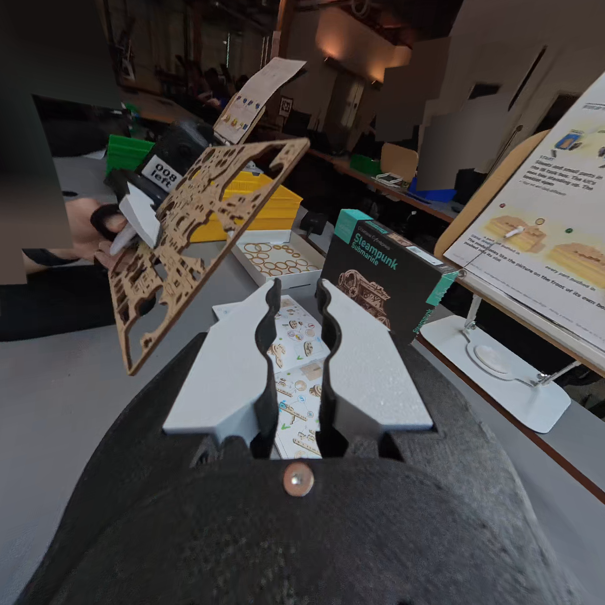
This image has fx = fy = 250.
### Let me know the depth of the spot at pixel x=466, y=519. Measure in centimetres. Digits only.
4.5

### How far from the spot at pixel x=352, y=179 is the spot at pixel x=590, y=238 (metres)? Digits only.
2.272

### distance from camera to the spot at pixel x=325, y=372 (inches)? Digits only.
3.1

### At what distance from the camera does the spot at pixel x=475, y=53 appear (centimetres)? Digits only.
373.6

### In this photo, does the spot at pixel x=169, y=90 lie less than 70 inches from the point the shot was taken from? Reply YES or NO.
NO

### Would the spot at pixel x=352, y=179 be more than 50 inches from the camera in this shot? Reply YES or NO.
YES

